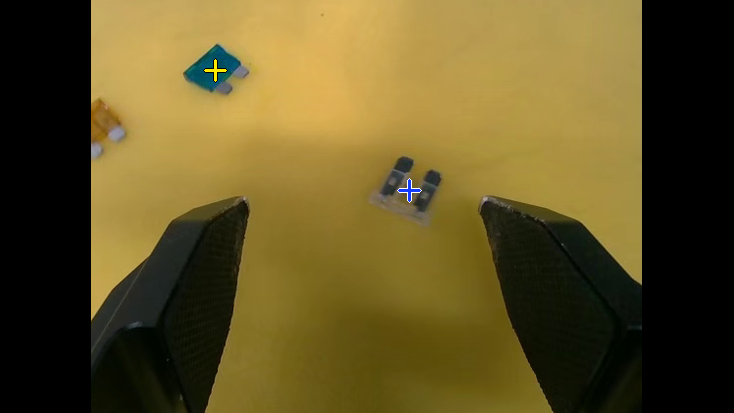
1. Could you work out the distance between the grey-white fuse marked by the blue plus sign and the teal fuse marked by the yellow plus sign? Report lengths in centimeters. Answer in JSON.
{"answer_cm": 9}
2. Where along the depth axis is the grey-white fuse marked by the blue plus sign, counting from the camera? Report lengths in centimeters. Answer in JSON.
{"answer_cm": 11}
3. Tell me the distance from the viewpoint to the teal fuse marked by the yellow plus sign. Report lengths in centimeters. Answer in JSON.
{"answer_cm": 14}
